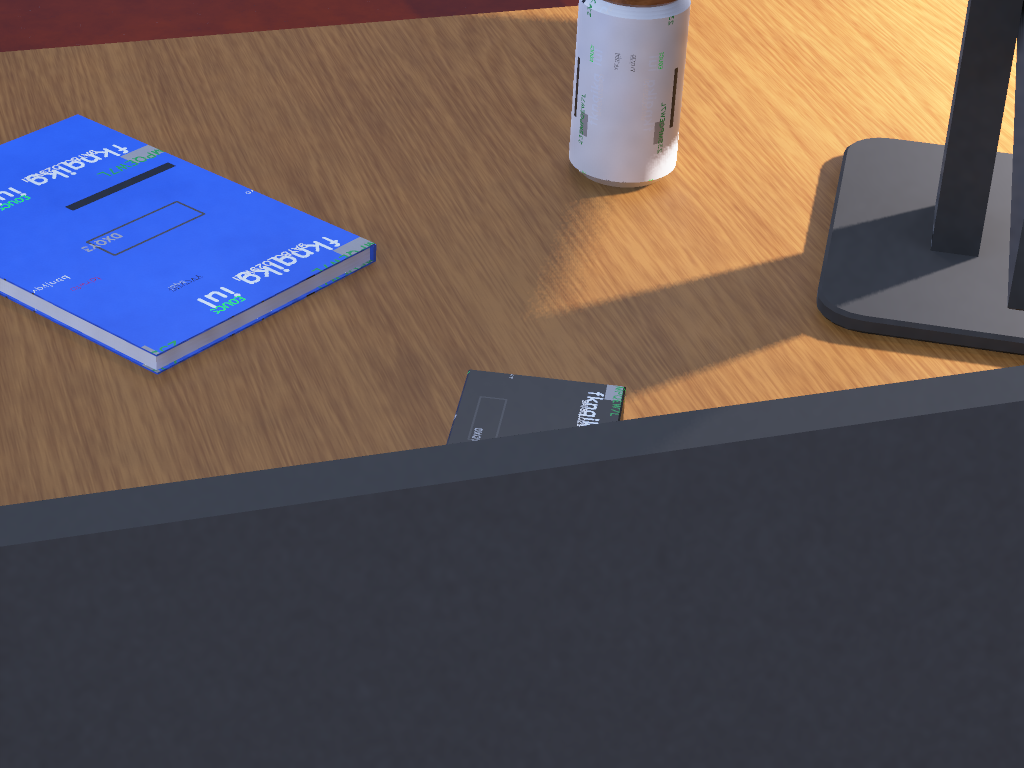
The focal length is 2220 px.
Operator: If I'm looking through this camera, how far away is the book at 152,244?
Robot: 1139 millimetres.
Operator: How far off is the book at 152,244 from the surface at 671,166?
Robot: 300 millimetres.
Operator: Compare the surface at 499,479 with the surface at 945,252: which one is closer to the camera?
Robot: The surface at 499,479.
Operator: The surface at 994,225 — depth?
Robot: 1203 millimetres.
